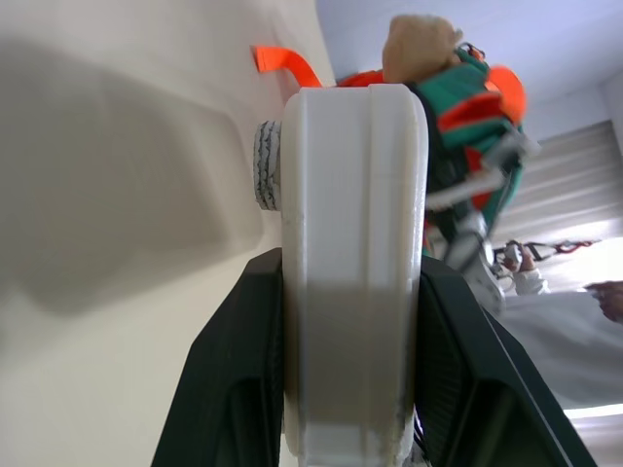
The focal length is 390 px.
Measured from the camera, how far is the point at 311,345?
0.074 metres

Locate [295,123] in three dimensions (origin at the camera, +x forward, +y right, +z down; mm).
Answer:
(74, -3, -22)

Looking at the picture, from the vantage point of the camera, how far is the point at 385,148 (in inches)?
2.81

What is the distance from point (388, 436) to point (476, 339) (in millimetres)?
31

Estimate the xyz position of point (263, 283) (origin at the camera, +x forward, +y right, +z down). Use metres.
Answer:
(0.074, -0.009, 0.009)

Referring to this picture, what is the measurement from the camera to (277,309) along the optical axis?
6.7 cm

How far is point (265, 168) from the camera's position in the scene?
0.085 m

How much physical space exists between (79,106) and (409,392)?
144 mm

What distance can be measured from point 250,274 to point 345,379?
28 millimetres

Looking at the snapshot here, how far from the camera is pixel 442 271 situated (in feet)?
0.255

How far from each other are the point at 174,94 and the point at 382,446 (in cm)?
18.4

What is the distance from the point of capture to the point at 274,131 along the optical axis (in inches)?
3.38

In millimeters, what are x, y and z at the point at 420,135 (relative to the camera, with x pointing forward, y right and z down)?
(72, 20, -19)

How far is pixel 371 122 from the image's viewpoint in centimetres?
7.2

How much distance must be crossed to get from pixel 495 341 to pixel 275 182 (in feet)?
0.172

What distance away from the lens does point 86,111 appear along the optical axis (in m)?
0.141

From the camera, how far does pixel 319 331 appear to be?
2.88 inches
